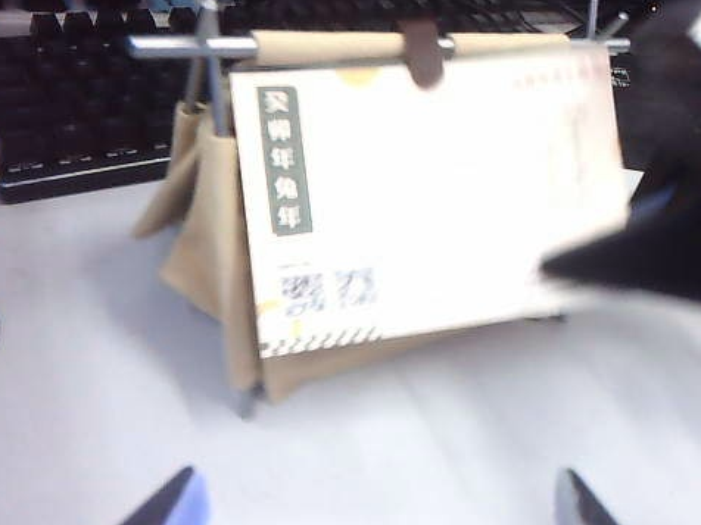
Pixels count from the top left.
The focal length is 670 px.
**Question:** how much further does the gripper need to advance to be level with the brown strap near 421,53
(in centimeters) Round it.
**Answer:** 19cm

